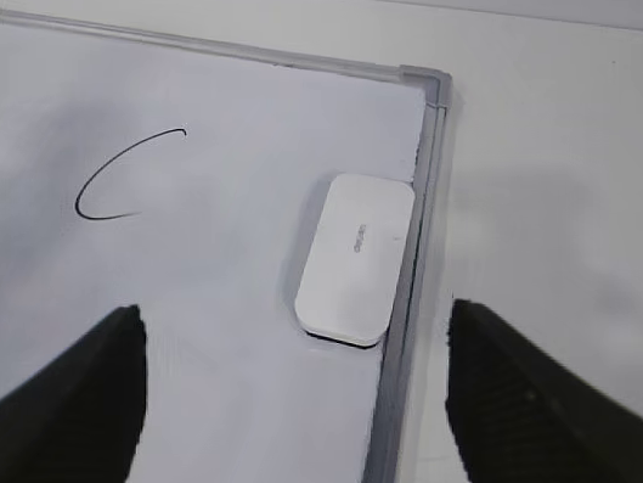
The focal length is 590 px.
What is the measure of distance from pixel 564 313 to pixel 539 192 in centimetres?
10.4

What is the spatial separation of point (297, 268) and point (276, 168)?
0.310 feet

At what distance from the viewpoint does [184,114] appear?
1.663ft

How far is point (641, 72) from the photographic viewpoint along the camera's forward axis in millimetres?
553

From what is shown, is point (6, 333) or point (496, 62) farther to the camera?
point (496, 62)

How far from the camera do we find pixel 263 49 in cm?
55.4

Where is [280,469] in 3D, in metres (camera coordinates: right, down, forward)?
(-0.024, 0.131, 0.351)

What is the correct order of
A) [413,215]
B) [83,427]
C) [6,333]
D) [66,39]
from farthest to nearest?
1. [66,39]
2. [413,215]
3. [6,333]
4. [83,427]

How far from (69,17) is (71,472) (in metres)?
0.604

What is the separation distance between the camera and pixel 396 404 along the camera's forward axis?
1.226 ft

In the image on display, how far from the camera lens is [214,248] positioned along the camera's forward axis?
434 millimetres

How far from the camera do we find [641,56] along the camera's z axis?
56.6 cm

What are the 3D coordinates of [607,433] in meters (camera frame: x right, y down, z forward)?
(0.036, 0.024, 0.077)

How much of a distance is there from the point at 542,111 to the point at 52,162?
0.416 meters

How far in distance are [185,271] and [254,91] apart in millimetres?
188

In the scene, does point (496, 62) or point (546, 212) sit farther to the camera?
point (496, 62)

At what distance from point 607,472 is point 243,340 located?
0.339m

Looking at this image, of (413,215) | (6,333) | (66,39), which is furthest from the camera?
(66,39)

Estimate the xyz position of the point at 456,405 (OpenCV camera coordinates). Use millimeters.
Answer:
(26, 31, 117)

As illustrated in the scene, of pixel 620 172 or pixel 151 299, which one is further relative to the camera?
pixel 620 172

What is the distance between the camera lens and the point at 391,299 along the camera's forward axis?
0.381 meters

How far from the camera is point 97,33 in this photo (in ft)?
1.851

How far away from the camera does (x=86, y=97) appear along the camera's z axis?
0.516 meters
